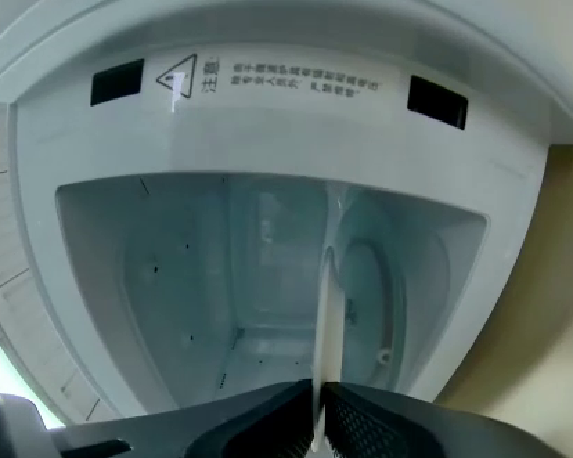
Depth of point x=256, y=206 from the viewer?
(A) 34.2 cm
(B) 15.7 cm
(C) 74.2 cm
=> (A) 34.2 cm
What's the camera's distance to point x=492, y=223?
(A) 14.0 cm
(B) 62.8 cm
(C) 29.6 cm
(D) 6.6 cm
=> (D) 6.6 cm
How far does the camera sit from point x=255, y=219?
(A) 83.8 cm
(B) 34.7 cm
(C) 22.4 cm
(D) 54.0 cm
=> (B) 34.7 cm
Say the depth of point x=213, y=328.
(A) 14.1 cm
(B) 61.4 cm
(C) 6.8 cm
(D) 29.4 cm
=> (D) 29.4 cm
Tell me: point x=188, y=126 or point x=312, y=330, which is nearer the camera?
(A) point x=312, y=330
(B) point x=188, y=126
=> (B) point x=188, y=126
